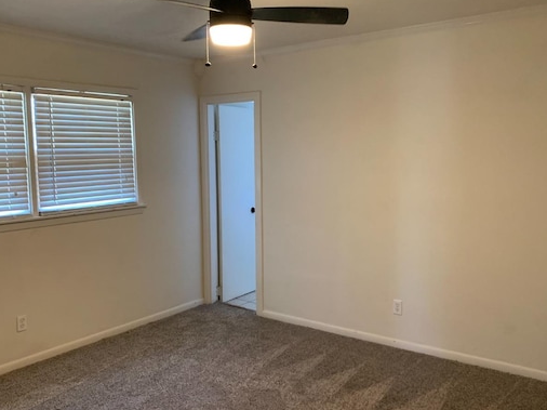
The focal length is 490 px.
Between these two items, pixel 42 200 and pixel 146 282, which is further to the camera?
pixel 146 282

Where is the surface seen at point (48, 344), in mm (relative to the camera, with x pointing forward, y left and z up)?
(3599, 1675, -1037)

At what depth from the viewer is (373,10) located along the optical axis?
9.84ft

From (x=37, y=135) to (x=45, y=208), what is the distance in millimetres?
524

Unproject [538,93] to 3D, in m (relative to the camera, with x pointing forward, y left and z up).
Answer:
(3.01, -1.64, 0.69)

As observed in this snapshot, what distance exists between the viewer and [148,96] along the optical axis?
165 inches

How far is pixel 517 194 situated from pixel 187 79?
2.96 m

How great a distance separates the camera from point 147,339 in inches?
155

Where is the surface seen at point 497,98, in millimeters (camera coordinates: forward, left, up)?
(3151, -1447, 683)

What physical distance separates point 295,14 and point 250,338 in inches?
102

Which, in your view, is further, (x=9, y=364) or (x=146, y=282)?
(x=146, y=282)

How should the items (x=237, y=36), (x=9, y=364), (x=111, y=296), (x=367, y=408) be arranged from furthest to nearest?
(x=111, y=296), (x=9, y=364), (x=367, y=408), (x=237, y=36)

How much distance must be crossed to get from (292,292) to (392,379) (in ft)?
4.23

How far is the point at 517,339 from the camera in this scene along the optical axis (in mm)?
3210

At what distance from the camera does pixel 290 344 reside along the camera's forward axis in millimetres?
3790

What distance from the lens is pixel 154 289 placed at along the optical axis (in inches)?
172

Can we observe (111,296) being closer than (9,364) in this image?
No

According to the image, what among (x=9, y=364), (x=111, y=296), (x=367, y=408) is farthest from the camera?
(x=111, y=296)

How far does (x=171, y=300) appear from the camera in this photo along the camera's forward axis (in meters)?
4.53

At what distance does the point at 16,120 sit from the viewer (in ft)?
11.0

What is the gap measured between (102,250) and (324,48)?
2396mm

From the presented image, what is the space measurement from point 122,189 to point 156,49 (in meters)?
1.20

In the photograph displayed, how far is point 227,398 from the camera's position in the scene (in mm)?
2965
